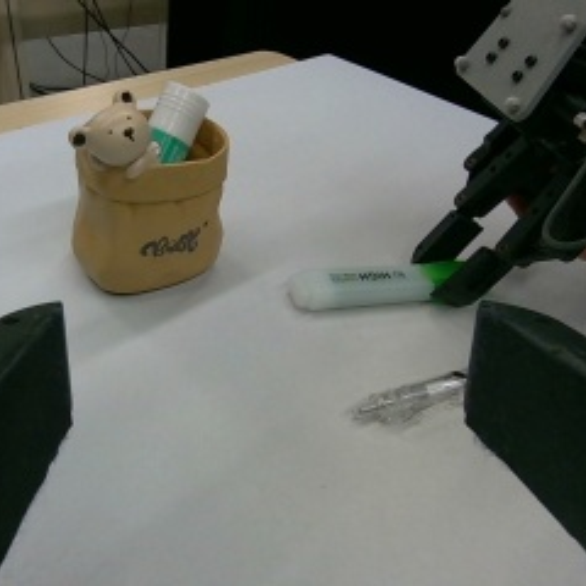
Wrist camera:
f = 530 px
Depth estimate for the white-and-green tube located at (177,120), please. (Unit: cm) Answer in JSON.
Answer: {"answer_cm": 27.0}
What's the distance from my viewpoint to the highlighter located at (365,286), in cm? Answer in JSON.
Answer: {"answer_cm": 29.3}
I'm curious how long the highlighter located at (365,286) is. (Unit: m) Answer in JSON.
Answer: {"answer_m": 0.091}
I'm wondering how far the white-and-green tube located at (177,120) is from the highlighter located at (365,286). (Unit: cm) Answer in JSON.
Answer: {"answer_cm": 13.4}
